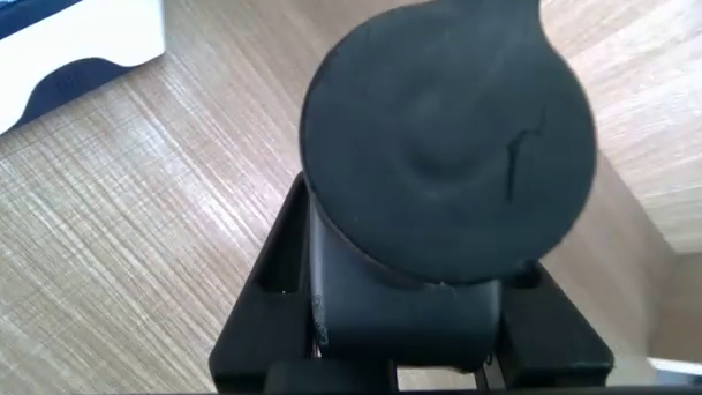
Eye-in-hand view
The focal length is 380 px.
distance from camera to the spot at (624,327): 346 millimetres
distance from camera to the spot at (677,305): 379 millimetres
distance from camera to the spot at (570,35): 354 millimetres
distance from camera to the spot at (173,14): 224 millimetres
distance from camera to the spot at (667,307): 382 millimetres
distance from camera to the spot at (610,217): 377 millimetres
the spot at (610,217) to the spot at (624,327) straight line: 104 millimetres
